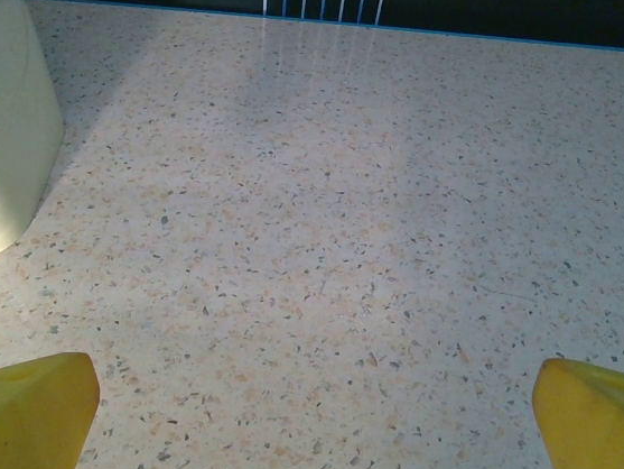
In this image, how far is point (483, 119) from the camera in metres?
0.316

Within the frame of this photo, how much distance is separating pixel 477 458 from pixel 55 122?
26.2cm

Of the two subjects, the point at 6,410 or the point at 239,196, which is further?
the point at 239,196

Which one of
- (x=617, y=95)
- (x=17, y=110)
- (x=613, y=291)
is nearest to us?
(x=17, y=110)

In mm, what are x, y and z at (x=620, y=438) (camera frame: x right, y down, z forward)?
(49, 32, 70)

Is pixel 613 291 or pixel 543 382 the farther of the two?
pixel 613 291

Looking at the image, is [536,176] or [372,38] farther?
[372,38]

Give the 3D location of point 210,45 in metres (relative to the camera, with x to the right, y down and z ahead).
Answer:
(-0.081, -0.150, 0.341)

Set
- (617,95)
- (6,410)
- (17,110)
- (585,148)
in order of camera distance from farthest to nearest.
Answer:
(617,95) > (585,148) > (17,110) > (6,410)

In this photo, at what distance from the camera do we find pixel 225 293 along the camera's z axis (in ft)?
0.645

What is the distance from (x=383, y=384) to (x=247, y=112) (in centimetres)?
19.2

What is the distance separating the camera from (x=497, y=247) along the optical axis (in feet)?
0.768

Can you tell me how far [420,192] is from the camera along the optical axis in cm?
25.6

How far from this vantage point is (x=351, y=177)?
0.843 ft

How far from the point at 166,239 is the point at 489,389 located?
16.0 cm

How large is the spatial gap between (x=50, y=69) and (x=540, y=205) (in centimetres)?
33.5

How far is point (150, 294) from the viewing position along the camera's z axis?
19.2 centimetres

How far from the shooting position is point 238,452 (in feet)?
0.510

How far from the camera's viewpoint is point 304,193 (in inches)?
9.60

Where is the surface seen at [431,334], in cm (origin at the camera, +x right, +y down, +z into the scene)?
(5.3, 4.4, 19.5)

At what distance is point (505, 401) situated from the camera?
0.179 meters

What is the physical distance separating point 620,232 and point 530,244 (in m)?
0.062

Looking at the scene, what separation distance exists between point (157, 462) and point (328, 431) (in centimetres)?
6.1
